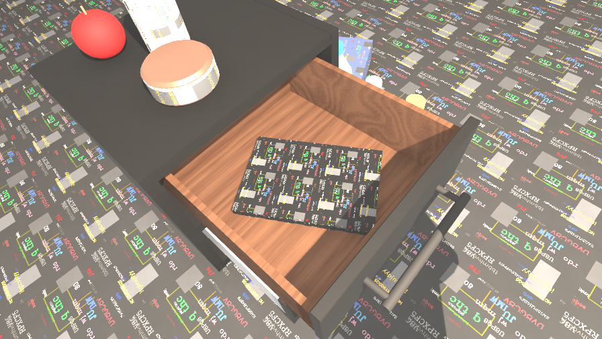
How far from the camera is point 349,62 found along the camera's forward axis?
0.754 m

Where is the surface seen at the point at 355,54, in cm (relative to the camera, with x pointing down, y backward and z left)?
(-26.5, -76.8, -12.6)

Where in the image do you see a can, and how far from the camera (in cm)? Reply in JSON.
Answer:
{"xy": [180, 72], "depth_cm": 37.2}

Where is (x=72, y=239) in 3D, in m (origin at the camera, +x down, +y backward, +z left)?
(0.130, -0.624, 0.425)

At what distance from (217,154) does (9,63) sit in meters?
0.895

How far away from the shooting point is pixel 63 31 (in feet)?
3.425

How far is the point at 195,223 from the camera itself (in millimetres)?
452

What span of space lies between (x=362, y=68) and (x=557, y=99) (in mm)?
418

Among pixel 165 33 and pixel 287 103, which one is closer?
pixel 165 33

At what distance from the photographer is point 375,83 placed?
1.953 ft

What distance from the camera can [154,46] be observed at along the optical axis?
41.5 cm

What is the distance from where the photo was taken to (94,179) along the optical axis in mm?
699

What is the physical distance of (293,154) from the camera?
485 mm

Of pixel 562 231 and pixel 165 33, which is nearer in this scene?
pixel 165 33

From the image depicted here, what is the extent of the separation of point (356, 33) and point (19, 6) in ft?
3.861

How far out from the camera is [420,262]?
333 mm

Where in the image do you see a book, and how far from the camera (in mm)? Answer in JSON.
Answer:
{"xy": [312, 185], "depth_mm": 453}

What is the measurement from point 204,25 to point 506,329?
616mm

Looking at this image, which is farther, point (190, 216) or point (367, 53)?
point (367, 53)
